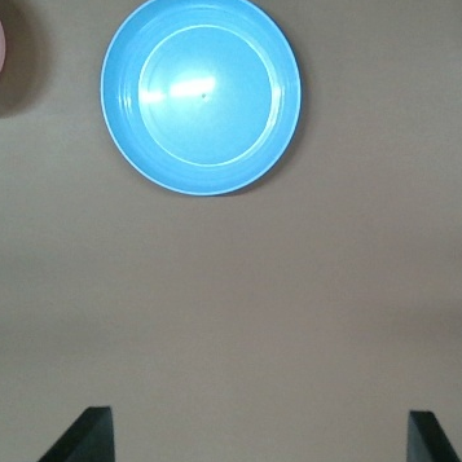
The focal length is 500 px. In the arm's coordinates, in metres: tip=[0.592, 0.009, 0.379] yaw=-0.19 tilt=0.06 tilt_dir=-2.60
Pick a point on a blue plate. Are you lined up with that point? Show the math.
Blue plate: pixel (201, 82)
Where the gripper would land: (299, 241)
Offset right in the picture ≈ -0.099 m
Offset up in the picture ≈ 0.165 m
Picture right, in the arm's axes = (cos(yaw), sin(yaw)) = (cos(-0.19), sin(-0.19)) = (0.982, -0.189)
Picture up, in the arm's axes = (-sin(yaw), cos(yaw)) = (0.189, 0.982)
Move = offset right × picture right + offset up × picture up = -0.099 × (0.982, -0.189) + 0.165 × (0.189, 0.982) = (-0.066, 0.181) m
New position = tip + move = (0.592, 0.009) + (-0.066, 0.181) = (0.526, 0.190) m
Length of the move = √((-0.066)² + 0.181²) = 0.193 m
Lined up (within 0.02 m)? 0.193 ≥ 0.02, so no
